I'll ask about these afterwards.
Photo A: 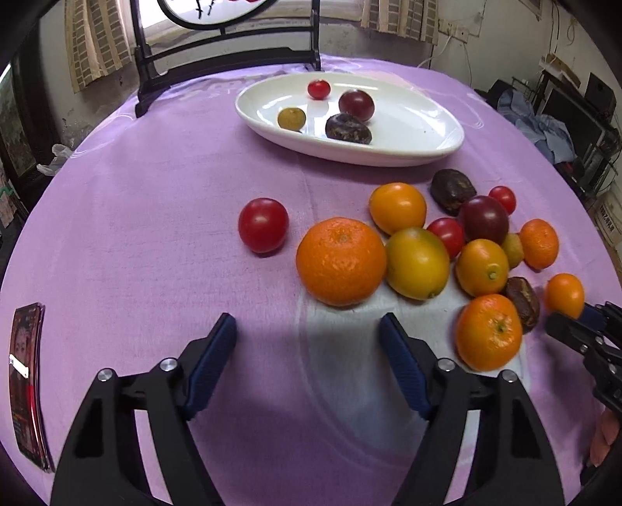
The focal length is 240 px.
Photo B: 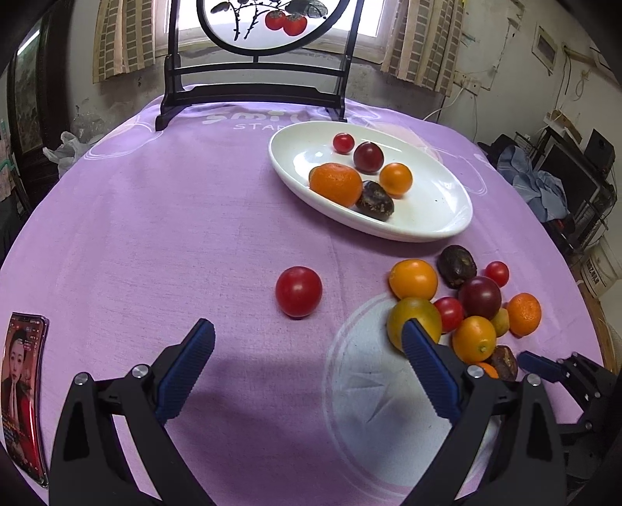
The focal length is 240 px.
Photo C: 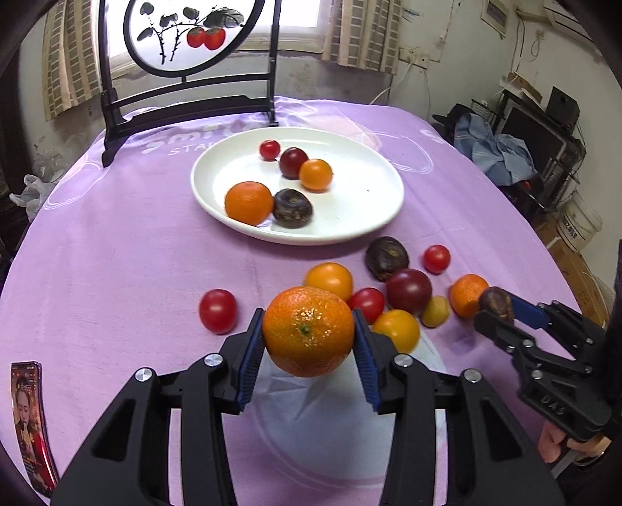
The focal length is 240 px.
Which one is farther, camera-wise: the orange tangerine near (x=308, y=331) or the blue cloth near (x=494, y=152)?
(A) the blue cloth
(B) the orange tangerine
(A) the blue cloth
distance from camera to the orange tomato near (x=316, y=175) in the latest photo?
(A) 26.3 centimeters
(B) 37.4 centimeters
(A) 26.3 centimeters
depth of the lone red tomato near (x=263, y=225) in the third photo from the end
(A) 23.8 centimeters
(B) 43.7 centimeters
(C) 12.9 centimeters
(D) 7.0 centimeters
(C) 12.9 centimeters
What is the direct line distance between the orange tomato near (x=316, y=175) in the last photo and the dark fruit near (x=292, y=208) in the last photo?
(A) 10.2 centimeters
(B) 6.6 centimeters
(B) 6.6 centimeters
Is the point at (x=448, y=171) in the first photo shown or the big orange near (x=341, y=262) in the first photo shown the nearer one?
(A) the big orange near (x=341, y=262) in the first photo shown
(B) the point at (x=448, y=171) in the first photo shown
(A) the big orange near (x=341, y=262) in the first photo shown
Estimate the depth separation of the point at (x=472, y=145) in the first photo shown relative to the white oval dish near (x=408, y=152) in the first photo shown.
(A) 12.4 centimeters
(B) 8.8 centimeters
(B) 8.8 centimeters
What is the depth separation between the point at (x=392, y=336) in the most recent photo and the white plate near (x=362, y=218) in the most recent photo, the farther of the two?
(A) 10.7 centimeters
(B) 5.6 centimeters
(A) 10.7 centimeters
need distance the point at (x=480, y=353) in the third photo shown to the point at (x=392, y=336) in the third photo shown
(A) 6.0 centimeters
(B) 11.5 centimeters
(B) 11.5 centimeters
